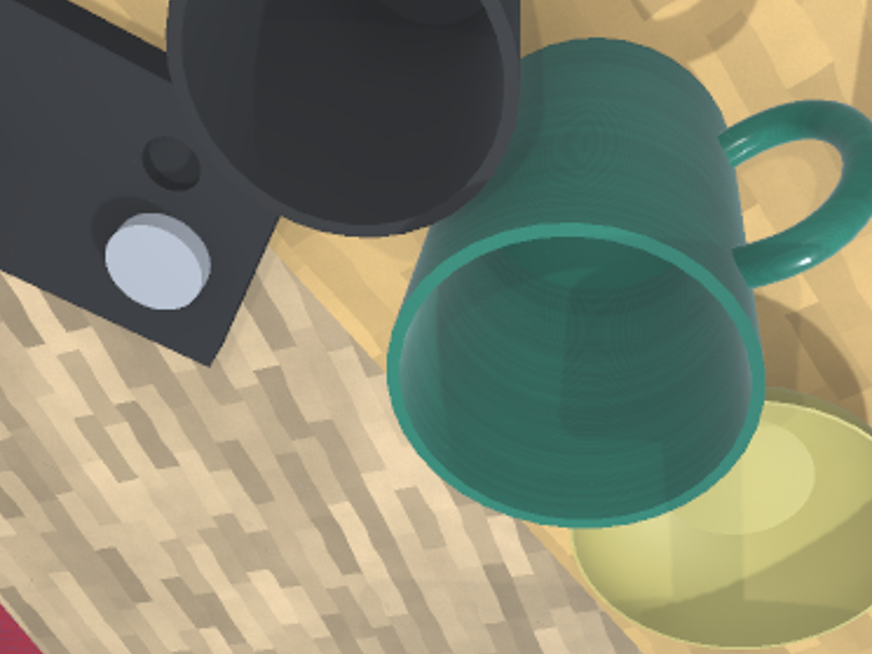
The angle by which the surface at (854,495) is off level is 31°.
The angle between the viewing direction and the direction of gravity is 35°.
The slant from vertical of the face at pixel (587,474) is 0°.
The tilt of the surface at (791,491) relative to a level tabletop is 0°.
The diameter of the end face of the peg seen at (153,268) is 3.0 cm.
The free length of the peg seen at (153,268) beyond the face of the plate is 0.8 cm.
